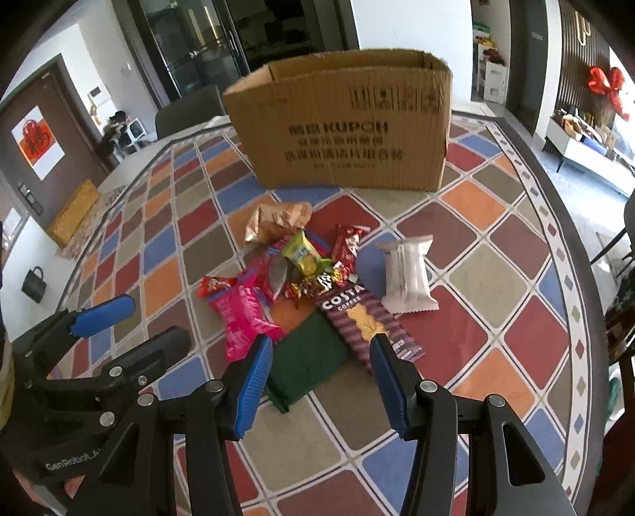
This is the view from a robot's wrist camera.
Does the point at [309, 473] lie farther from the camera than the point at [186, 83]? Answer in JSON.
Answer: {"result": false}
How far would I have to move to get from the point at [309, 473] to the point at [441, 270] in a straight line (m)? Answer in JSON.
Answer: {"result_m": 0.205}
What's the camera depth reading for the point at [369, 131] (m)? Answer in JSON.
Answer: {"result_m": 0.209}
Work out how far the point at [272, 447] is from the camera's viewpoint. In m, please. Answer in JSON.
Answer: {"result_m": 0.152}
Depth check: is the point at [324, 229] in front of the point at [239, 380] from the camera's point of view? Answer in JSON.
Answer: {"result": false}
